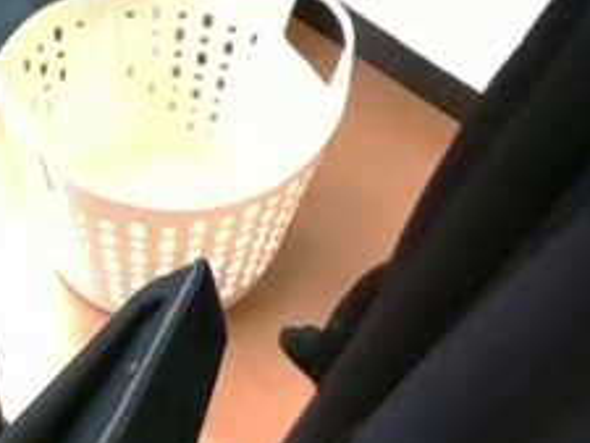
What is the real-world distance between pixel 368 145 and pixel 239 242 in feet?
1.690

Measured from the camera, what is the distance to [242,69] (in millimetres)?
1314

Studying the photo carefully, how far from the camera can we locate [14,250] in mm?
1337

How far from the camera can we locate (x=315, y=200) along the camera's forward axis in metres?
1.477

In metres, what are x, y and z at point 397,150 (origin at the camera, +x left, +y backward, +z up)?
(-0.190, -1.586, 0.130)

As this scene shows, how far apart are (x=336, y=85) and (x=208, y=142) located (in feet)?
1.012

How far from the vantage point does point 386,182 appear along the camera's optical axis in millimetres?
1533

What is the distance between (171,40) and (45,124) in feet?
0.682

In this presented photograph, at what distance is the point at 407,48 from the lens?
1.647 metres

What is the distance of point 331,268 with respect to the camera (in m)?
1.401

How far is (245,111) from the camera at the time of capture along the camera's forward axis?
53.34 inches

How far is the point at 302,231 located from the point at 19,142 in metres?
0.529

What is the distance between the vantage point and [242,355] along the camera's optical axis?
1.273 meters

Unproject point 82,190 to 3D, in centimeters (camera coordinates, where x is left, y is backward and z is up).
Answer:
(22.5, -101.2, 3.1)

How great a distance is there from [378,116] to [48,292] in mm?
670

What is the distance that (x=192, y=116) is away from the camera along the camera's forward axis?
1400mm

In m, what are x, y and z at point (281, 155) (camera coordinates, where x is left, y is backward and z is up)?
(0.014, -1.326, 0.096)
